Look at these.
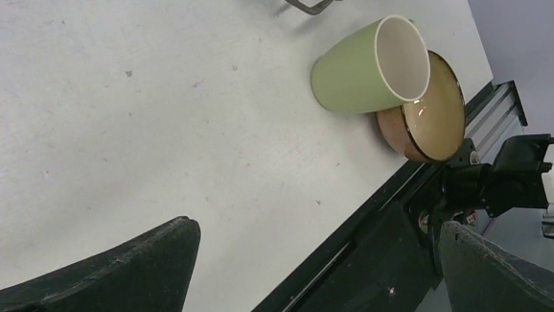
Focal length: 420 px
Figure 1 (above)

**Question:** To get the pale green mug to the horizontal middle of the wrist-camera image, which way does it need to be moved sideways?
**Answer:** left

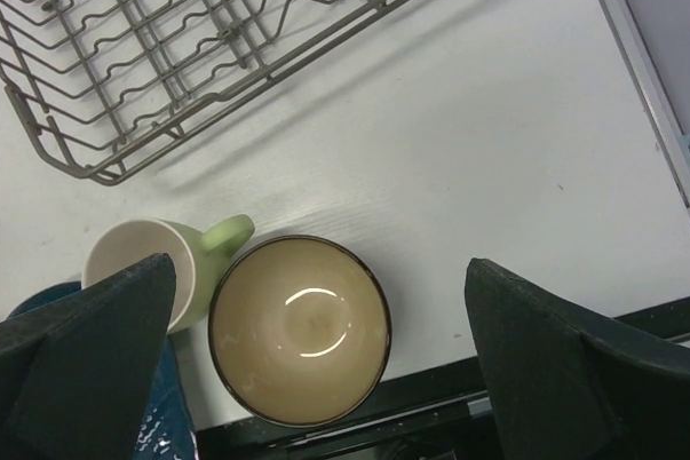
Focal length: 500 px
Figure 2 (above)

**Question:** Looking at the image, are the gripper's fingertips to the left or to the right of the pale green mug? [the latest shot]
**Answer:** right

